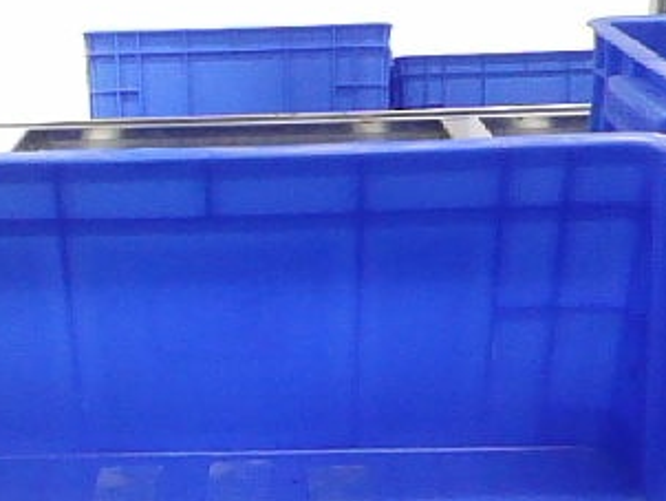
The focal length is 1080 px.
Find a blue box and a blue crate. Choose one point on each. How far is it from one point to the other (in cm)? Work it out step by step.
Blue box: at (539, 78), depth ≈ 186.3 cm
Blue crate: at (303, 67), depth ≈ 153.8 cm
Difference in the image plane ≈ 43.3 cm
Depth difference = 186.3 - 153.8 = 32.5 cm
Straight-line distance = sqrt(difference in the image plane^2 + depth difference^2) = sqrt(43.3^2 + 32.5^2) = 54.1 cm
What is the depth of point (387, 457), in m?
0.550
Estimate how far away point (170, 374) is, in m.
0.537
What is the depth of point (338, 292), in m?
0.518
